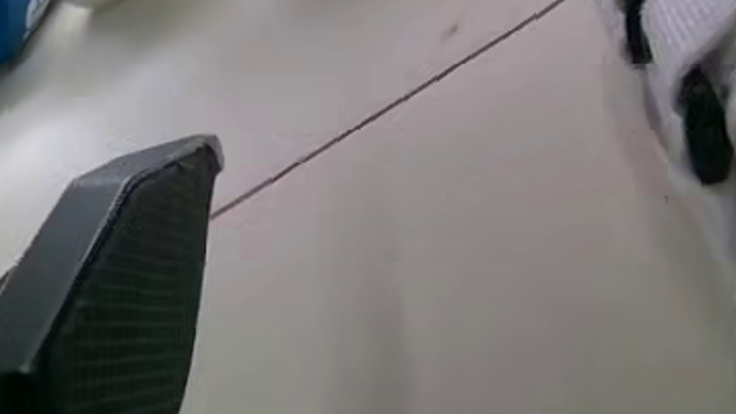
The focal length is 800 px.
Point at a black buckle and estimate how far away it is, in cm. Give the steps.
Pixel: (708, 143)
Endpoints: (692, 71), (717, 184)
Apparent size = √((717 - 692)² + (184 - 71)²) = 116 px
Physical size ≈ 1.4 cm
Depth = focal length · physical size / apparent size = 800 · 1.4 / 116 = 9.7 cm
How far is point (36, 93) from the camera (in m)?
0.43
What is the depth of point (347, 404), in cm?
16.2
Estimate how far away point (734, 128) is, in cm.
8.6
